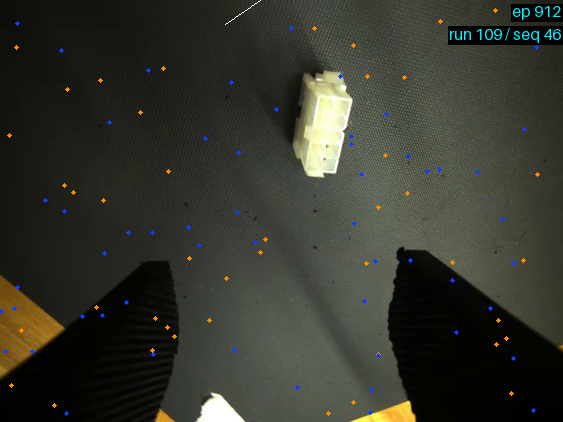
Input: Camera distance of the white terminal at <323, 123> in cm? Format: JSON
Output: {"value_cm": 16.3}
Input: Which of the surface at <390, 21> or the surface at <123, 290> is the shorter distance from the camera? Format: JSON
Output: {"value": "surface at <123, 290>"}
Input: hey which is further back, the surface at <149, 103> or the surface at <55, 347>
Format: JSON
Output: {"value": "surface at <149, 103>"}
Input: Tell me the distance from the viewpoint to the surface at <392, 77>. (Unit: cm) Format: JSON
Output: {"value_cm": 17.4}
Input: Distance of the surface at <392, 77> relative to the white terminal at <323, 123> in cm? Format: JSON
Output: {"value_cm": 3.1}
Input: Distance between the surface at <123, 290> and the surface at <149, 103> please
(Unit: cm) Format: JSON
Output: {"value_cm": 8.5}
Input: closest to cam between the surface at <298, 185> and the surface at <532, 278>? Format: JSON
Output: {"value": "surface at <298, 185>"}
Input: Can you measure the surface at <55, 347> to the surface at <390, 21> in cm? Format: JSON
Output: {"value_cm": 13.2}
